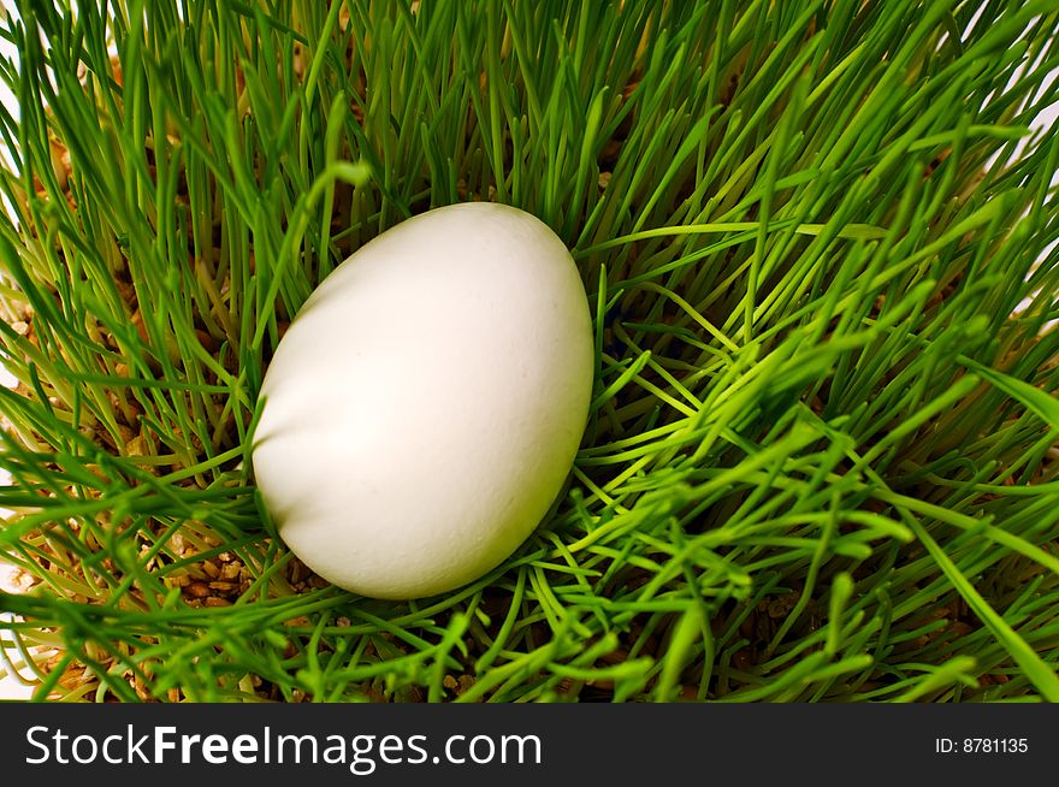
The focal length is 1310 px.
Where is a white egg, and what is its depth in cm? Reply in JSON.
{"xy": [426, 401], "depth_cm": 16.9}
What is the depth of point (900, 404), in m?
0.177
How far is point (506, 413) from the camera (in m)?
0.170
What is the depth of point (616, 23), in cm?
19.2
